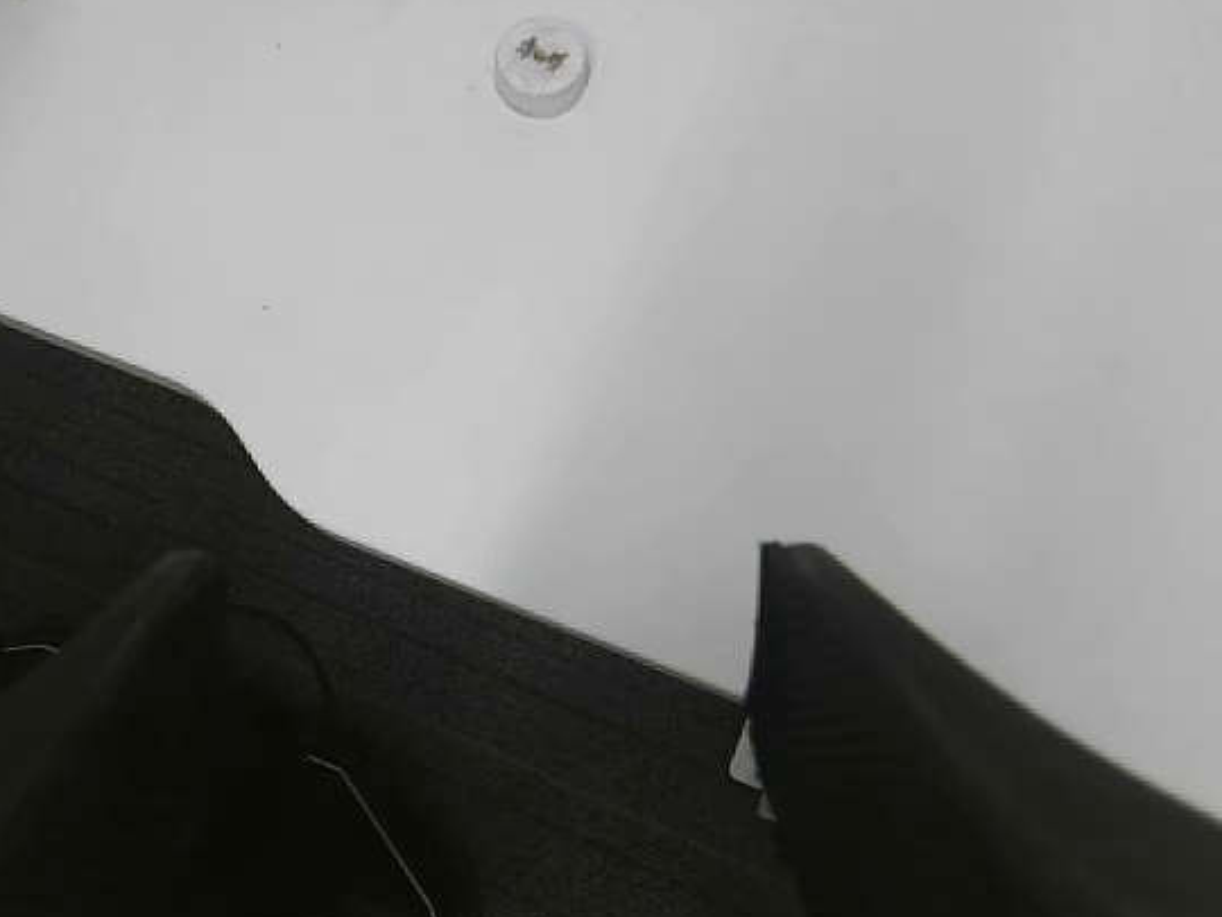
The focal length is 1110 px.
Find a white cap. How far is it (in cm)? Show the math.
Pixel: (546, 62)
Edges: (496, 67), (589, 67)
Size in the image = 589 − 496 = 93 px
True size ≈ 3.0 cm
Distance from the camera = focal length × true size ÷ size in the image = 1110 × 3.0 ÷ 93 = 35.8 cm
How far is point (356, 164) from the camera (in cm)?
36.4
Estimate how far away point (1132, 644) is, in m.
0.307
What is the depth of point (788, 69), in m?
0.365
